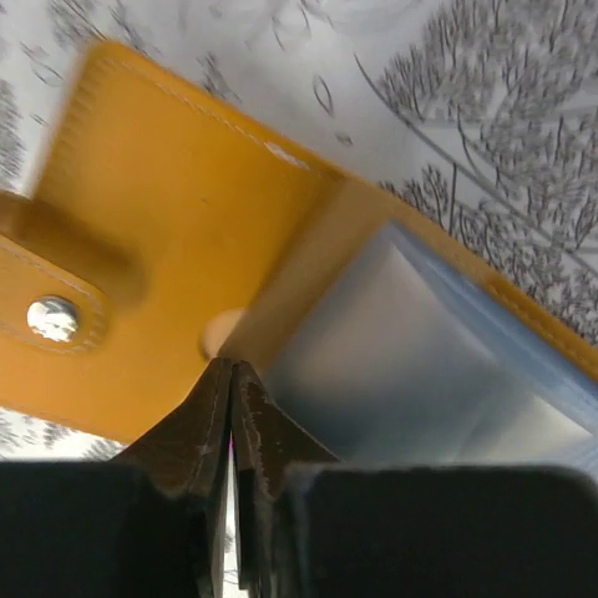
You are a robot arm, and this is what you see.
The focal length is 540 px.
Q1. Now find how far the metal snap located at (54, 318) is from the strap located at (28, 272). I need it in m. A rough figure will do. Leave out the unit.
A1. 0.01

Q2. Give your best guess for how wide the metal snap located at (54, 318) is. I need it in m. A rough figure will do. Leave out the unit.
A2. 0.01

